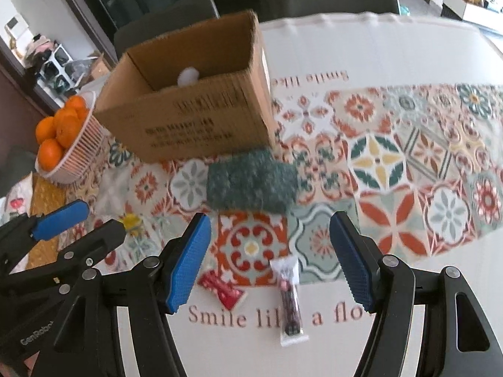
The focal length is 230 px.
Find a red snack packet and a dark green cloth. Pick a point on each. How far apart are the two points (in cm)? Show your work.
Red snack packet: at (229, 295), depth ≈ 23.3 cm
Dark green cloth: at (251, 181), depth ≈ 29.1 cm
Offset across the image ≈ 13.5 cm
Depth offset = 29.1 − 23.3 = 5.8 cm
Distance = √(offset across the image² + depth offset²) = √(13.5² + 5.8²) = 14.7 cm
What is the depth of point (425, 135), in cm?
30.3
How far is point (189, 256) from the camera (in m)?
0.09
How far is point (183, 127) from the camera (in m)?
0.28
